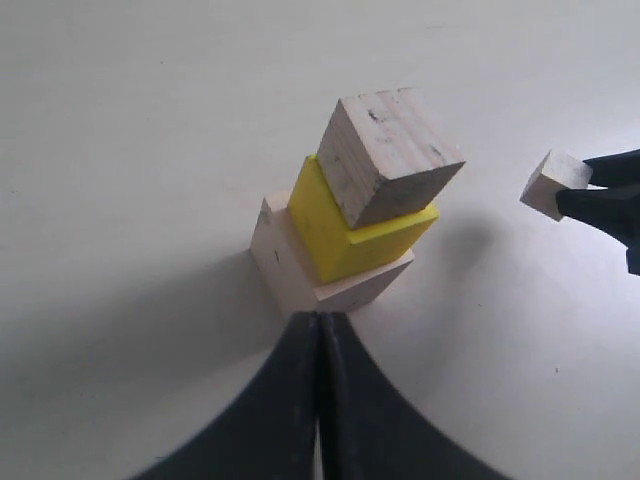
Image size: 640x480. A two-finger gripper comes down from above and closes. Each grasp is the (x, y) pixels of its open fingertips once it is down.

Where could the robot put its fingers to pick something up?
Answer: [[311, 121], [459, 197]]

